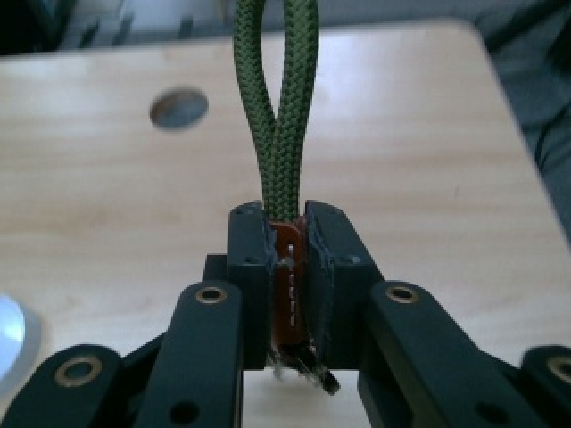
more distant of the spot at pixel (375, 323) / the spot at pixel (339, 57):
spot at pixel (339, 57)
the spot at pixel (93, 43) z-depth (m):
1.42
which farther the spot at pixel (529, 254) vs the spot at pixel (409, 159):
spot at pixel (409, 159)
